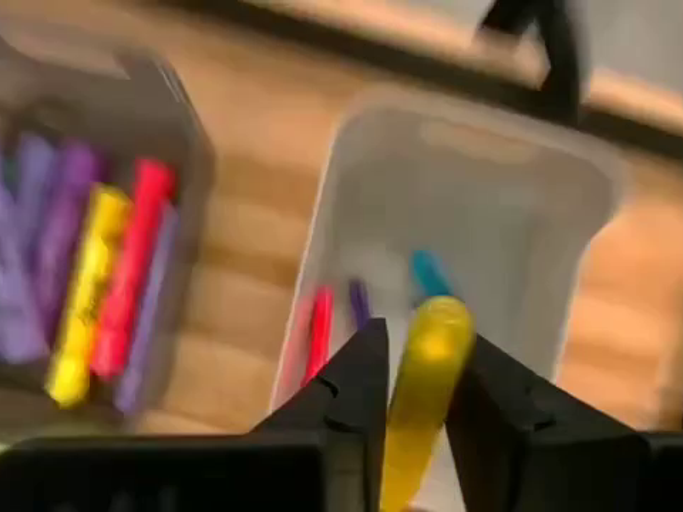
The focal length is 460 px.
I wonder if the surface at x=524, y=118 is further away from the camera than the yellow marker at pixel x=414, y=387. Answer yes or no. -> yes
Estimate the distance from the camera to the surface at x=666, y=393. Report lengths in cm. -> 28.7 cm
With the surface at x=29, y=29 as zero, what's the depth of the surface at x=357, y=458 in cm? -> -23.3 cm
